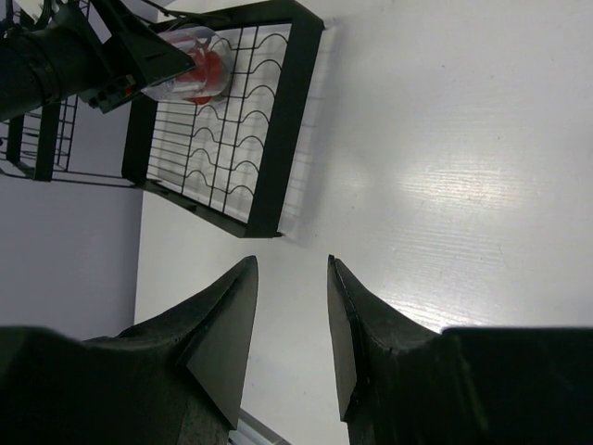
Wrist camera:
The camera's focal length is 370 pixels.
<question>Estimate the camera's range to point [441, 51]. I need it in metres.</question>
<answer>0.359 m</answer>
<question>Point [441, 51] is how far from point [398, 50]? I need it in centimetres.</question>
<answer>4.9 cm</answer>
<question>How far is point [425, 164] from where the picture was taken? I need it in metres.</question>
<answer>0.367 m</answer>
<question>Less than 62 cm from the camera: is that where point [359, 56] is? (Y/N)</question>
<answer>Y</answer>
